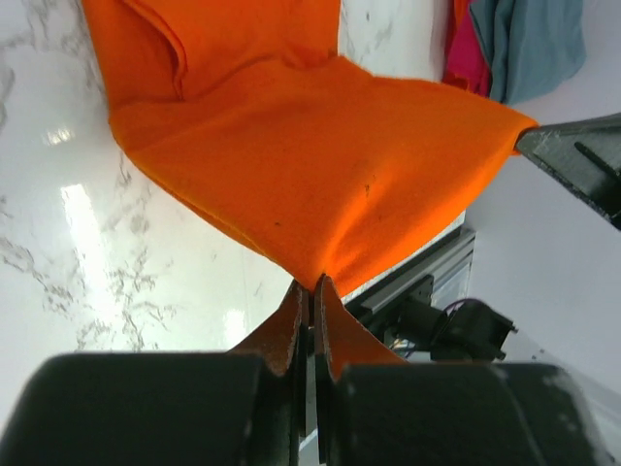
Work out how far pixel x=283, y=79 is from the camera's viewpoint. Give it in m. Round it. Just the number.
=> 0.27
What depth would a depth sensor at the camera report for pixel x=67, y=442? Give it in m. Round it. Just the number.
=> 0.03
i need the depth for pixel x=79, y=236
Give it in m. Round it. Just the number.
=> 0.22
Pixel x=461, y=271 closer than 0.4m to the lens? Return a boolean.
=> False
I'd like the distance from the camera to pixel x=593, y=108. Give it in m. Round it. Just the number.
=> 0.59
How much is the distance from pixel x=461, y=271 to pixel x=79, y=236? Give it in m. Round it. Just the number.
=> 0.70
